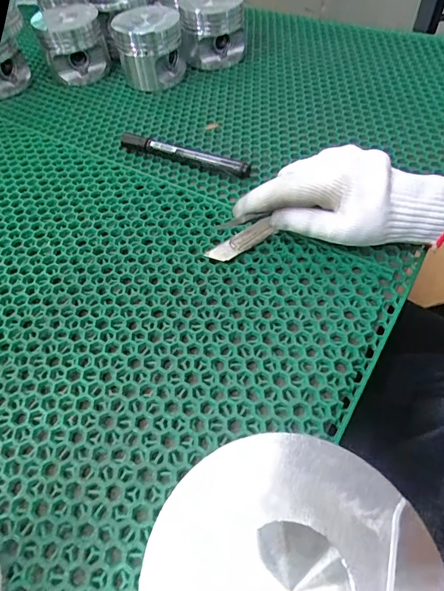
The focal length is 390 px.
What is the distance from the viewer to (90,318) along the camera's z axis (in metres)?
0.30

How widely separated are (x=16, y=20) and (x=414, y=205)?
1.583ft

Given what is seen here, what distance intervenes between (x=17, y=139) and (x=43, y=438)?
34.1 cm

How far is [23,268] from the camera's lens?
333mm

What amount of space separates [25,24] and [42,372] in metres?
0.42

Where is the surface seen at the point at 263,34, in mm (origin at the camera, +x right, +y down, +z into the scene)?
(56, -355, 531)

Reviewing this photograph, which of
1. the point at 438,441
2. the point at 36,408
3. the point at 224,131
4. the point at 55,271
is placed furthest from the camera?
the point at 224,131

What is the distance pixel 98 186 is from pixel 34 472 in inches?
10.17

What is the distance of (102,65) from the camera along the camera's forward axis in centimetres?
49.5

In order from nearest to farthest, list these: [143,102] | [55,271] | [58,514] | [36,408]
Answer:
[58,514], [36,408], [55,271], [143,102]

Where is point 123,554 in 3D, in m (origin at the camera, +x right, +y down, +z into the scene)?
(-0.055, 0.143, 0.218)

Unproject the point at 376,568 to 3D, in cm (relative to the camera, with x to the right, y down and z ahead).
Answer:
(4.1, 7.3, 10.6)

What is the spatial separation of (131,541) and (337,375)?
0.16 metres

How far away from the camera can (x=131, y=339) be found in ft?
0.96

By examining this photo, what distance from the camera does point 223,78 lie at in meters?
0.49

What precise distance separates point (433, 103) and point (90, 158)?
0.38 metres

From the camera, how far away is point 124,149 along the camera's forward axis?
419mm

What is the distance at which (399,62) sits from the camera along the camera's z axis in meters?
0.49

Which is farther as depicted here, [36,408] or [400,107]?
[400,107]

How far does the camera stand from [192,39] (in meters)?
0.48

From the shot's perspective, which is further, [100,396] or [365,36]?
[365,36]

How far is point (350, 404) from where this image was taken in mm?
258
